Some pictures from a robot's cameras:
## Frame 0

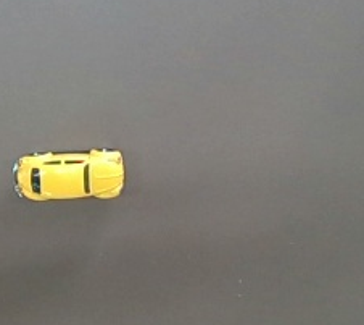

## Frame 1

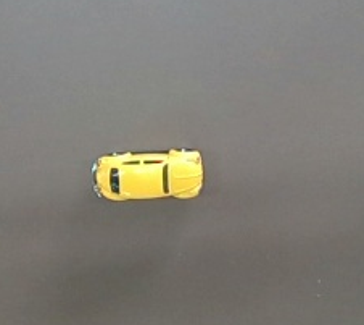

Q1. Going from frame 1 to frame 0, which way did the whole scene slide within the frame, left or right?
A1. left

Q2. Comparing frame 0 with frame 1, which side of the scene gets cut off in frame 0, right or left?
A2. left

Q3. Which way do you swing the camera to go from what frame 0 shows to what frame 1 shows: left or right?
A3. left

